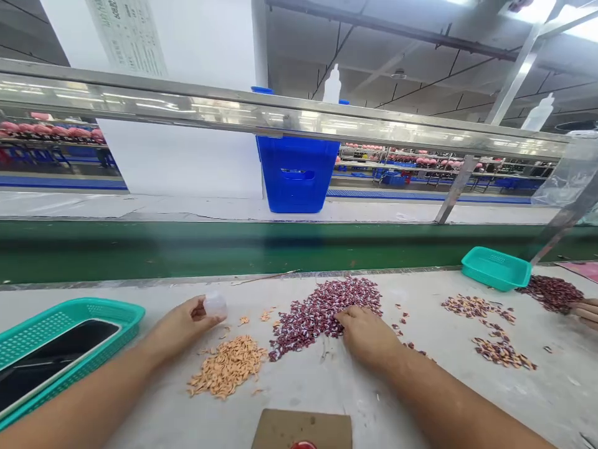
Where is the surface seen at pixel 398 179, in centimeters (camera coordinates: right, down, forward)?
(286.8, -171.9, 538.5)

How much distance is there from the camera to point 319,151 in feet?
2.65

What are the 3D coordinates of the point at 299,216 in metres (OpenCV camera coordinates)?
(0.005, -0.048, 0.963)

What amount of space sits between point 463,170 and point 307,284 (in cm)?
96.6

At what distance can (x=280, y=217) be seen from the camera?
95.6 centimetres

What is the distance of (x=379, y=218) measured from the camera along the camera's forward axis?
3.228 ft

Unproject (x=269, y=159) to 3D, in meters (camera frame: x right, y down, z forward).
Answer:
(-0.118, -0.355, 0.839)

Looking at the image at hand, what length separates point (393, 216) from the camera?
1011mm

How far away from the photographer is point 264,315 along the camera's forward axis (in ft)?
1.38

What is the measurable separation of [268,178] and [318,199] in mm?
259

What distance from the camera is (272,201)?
0.96 metres

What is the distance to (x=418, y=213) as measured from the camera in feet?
3.54

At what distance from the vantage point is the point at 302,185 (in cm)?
91.2

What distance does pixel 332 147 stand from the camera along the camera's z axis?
80.8 centimetres

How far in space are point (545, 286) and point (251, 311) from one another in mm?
843

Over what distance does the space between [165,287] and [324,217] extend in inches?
26.62
